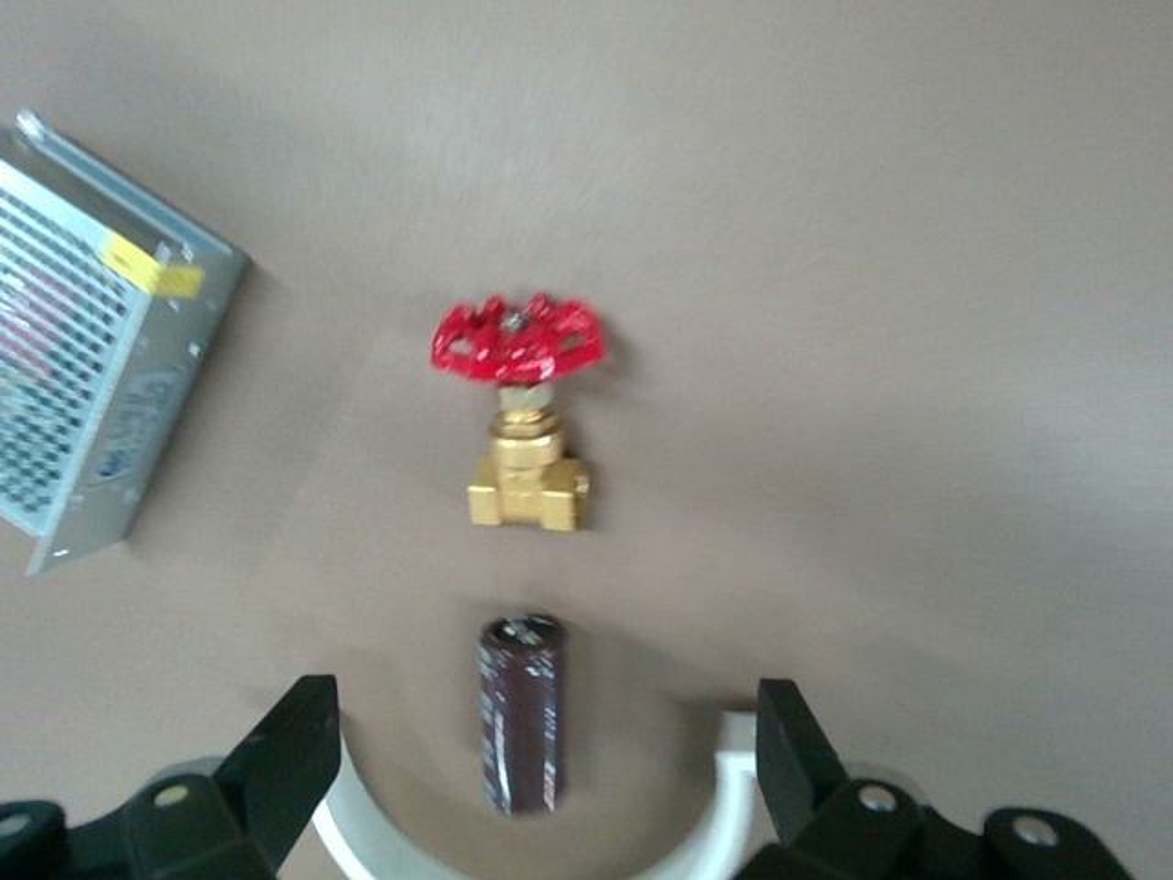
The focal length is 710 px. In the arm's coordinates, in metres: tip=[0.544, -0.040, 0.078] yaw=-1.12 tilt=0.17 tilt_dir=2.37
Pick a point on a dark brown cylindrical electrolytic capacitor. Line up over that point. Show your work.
Dark brown cylindrical electrolytic capacitor: at (523, 649)
Spot straight below the gripper: (603, 588)
Gap right in the image ≈ -0.024 m
Gap up in the image ≈ -0.015 m
Image right, in the arm's axes = (cos(yaw), sin(yaw)) = (cos(-1.12), sin(-1.12)) = (0.436, -0.900)
Image up, in the arm's axes = (-sin(yaw), cos(yaw)) = (0.900, 0.436)
Move = gap right * image right + gap up * image up = -0.024 * (0.436, -0.900) + (-0.015) * (0.900, 0.436) = (-0.024, 0.015) m
Target = tip + move = (0.544, -0.040) + (-0.024, 0.015) = (0.520, -0.025) m
Distance to move = sqrt((-0.024)^2 + 0.015^2) = 0.028 m
Lined up to begin with (within 0.02 m)? 0.028 >= 0.02, so no
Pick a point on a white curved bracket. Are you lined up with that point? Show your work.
White curved bracket: at (363, 842)
Spot straight below the gripper: (603, 588)
Gap right in the image ≈ -0.092 m
Gap up in the image ≈ -0.101 m
Image right, in the arm's axes = (cos(yaw), sin(yaw)) = (cos(-1.12), sin(-1.12)) = (0.436, -0.900)
Image up, in the arm's axes = (-sin(yaw), cos(yaw)) = (0.900, 0.436)
Move = gap right * image right + gap up * image up = -0.092 * (0.436, -0.900) + (-0.101) * (0.900, 0.436) = (-0.131, 0.039) m
Target = tip + move = (0.544, -0.040) + (-0.131, 0.039) = (0.413, -0.001) m
Distance to move = sqrt((-0.131)^2 + 0.039^2) = 0.137 m
Lined up (within 0.02 m)? 0.137 >= 0.02, so no
